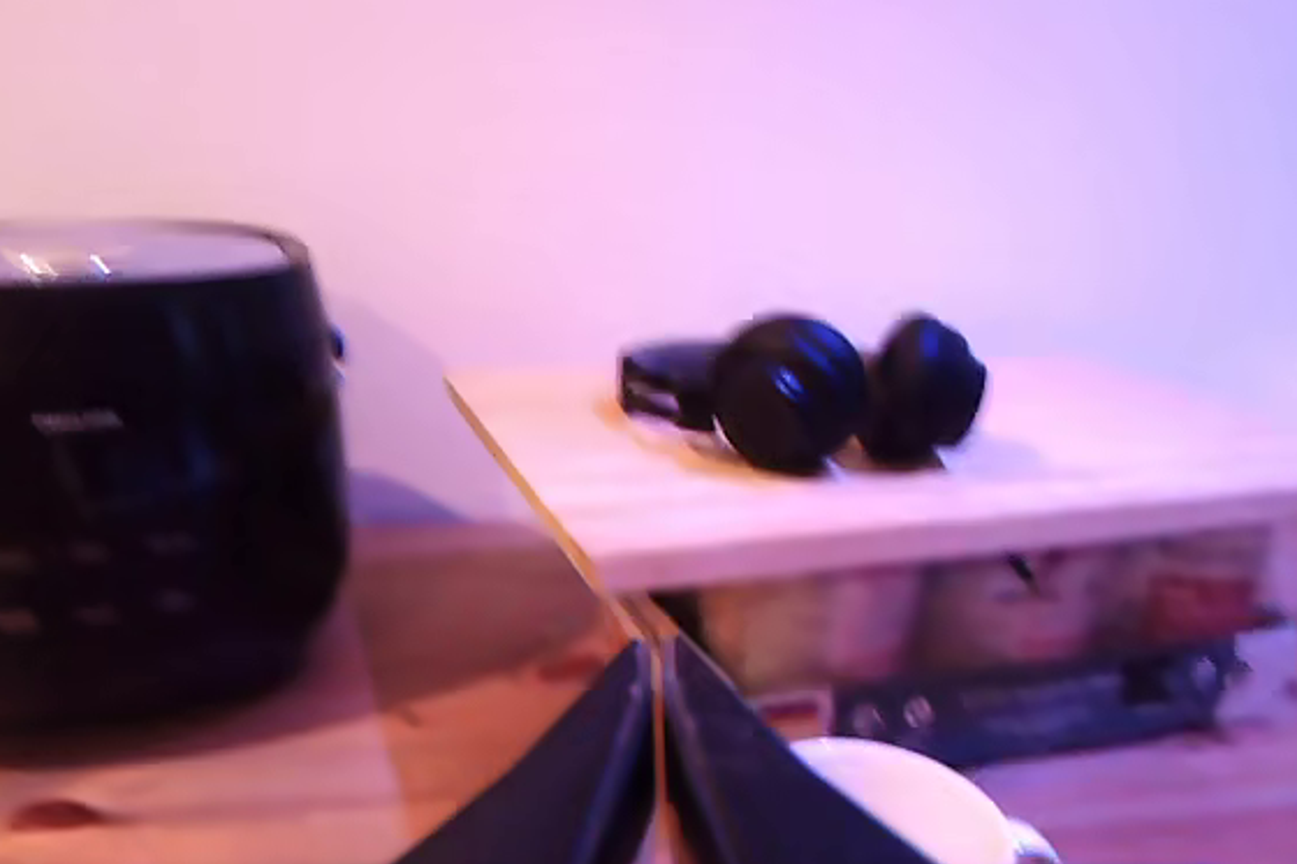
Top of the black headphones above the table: 203 mm
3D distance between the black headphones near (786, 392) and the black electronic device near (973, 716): 181 mm
